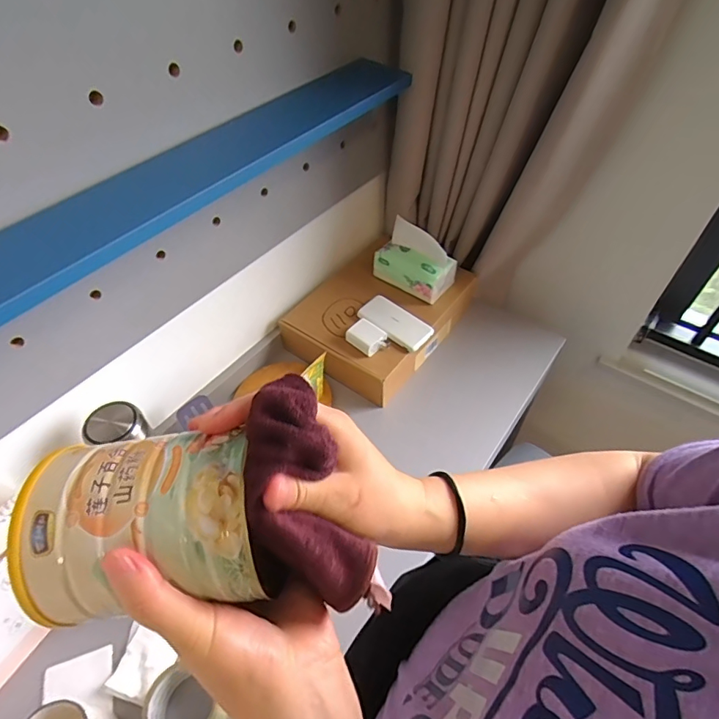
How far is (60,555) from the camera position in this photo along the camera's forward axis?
23.0cm

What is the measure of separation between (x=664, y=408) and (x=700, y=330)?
0.670ft

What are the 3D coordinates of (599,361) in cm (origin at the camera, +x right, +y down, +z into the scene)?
(57.2, 0.5, 110.2)

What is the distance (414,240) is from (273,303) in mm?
344

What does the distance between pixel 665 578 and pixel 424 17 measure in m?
0.881

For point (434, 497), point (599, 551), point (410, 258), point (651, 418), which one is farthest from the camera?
point (651, 418)

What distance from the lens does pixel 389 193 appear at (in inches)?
40.73

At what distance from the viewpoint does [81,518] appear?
0.759 ft

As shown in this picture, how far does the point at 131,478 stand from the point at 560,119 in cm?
92.2

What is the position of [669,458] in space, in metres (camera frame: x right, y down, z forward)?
(0.226, 0.072, 0.338)

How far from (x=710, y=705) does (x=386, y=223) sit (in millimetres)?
1034

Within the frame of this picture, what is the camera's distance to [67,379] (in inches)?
24.19

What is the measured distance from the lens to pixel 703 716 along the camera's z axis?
0.558 feet

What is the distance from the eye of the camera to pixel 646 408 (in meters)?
1.115

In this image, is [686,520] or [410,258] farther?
[410,258]

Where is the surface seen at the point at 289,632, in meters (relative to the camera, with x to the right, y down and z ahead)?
(-0.038, 0.149, 0.252)

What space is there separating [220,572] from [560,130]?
96.4cm

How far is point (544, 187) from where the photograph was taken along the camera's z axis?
3.569ft

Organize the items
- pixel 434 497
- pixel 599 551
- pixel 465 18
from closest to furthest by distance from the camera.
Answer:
pixel 599 551 → pixel 434 497 → pixel 465 18

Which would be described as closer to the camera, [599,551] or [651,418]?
[599,551]

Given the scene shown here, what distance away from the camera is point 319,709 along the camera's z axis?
23.5 cm

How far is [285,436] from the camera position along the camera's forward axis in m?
0.231

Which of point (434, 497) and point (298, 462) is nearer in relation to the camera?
point (298, 462)
